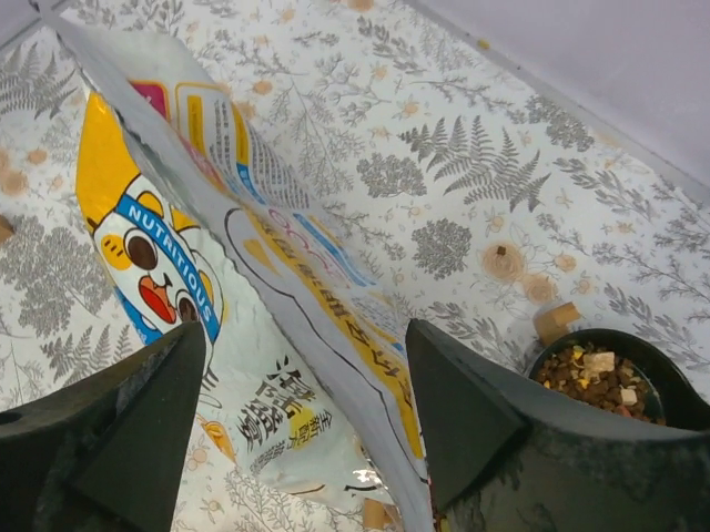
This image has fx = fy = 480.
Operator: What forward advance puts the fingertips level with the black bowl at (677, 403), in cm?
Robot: Approximately 7.7 cm.
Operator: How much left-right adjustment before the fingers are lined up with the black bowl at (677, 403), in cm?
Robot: 29.0 cm to the right.
